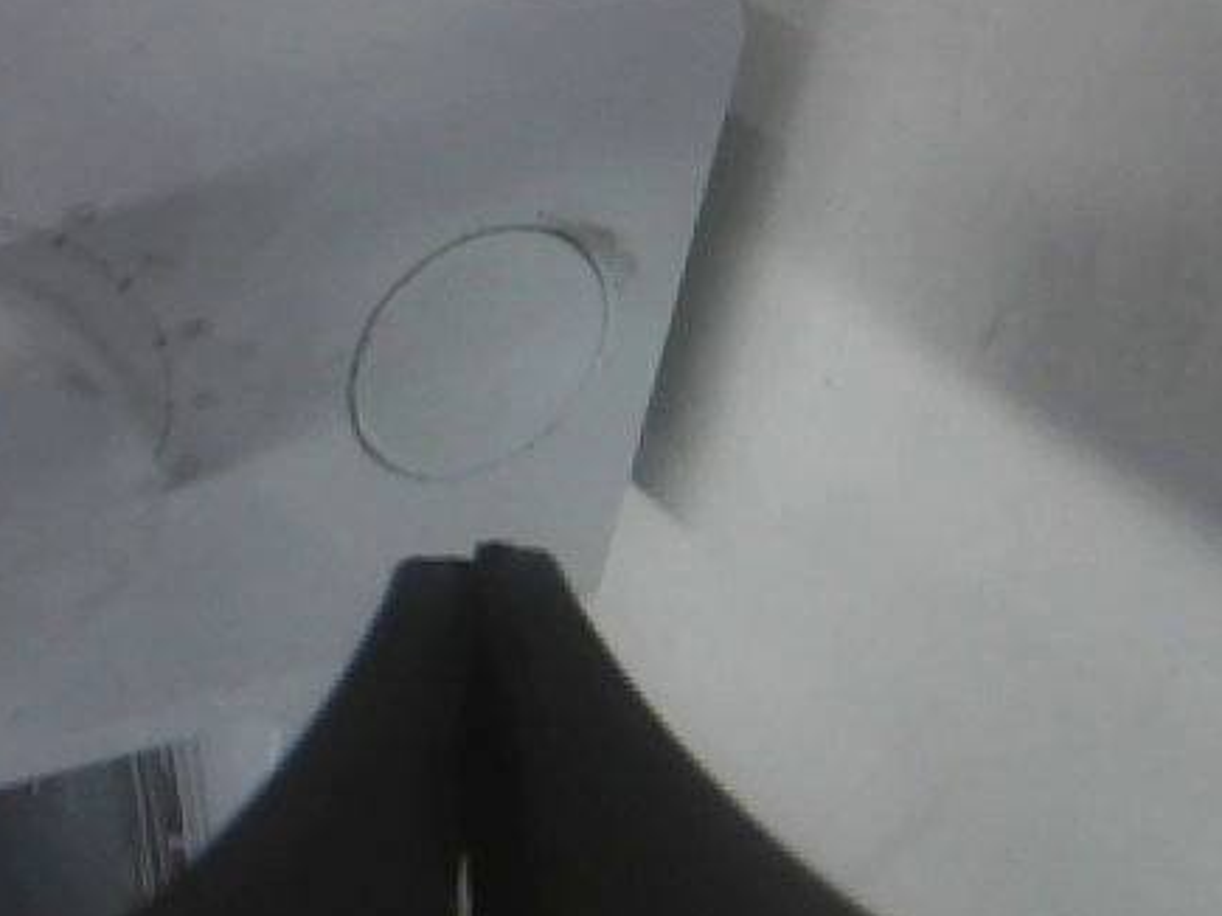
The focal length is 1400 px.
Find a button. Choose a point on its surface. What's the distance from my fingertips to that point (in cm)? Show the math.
Where the fingertips would meet: pixel (469, 656), depth ≈ 12.0 cm
Button: pixel (473, 355), depth ≈ 16.2 cm
Ahead = object depth − fingertip depth = 16.2 − 12.0 = 4.2 cm
Right of the fingertips ≈ 0.0 cm
Down from the fingertips ≈ -2.4 cm
Distance = √(ahead² + right² + down²) = √(4.2² + 0.0² + (-2.4)²) = 4.8 cm
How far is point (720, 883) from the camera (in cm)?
7.1
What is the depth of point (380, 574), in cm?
17.4
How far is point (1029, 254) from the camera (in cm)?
14.9
